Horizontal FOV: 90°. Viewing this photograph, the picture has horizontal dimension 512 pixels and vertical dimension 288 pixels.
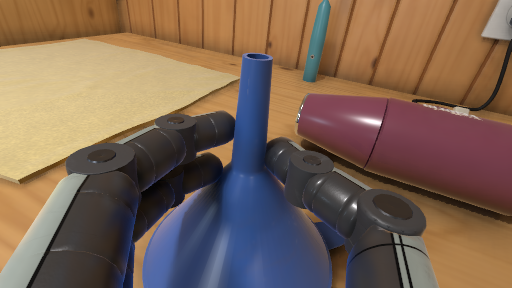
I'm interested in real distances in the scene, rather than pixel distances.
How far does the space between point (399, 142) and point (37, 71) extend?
1.691ft

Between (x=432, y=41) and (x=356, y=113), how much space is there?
1.196ft

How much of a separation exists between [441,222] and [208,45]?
0.622 meters

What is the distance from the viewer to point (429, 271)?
0.206ft

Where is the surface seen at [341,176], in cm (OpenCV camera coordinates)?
(3.2, 1.2, 9.6)

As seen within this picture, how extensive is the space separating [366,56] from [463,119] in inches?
13.87

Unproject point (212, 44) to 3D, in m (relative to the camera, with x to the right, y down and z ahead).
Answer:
(-0.112, -0.257, 0.660)

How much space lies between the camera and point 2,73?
380 mm

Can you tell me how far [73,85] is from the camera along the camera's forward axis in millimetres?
370

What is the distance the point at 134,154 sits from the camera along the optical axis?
0.076 meters

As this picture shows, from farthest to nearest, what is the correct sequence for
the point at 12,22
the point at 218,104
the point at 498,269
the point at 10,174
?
the point at 12,22 > the point at 218,104 > the point at 10,174 > the point at 498,269

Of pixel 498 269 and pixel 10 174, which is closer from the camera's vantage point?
pixel 498 269

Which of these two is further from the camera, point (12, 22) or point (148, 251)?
point (12, 22)

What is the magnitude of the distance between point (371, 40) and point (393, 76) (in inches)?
3.36

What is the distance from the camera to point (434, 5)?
1.457 feet

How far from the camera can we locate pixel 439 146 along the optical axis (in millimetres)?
207

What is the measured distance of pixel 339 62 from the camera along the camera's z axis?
552mm

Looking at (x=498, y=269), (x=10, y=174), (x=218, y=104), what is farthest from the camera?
(x=218, y=104)

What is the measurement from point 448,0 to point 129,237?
58.1cm

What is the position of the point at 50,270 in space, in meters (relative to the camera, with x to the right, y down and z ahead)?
(-0.033, 0.021, 0.041)

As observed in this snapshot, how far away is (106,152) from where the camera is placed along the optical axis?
0.245 feet

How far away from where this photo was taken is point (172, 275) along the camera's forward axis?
127 mm

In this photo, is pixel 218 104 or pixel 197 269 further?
pixel 218 104
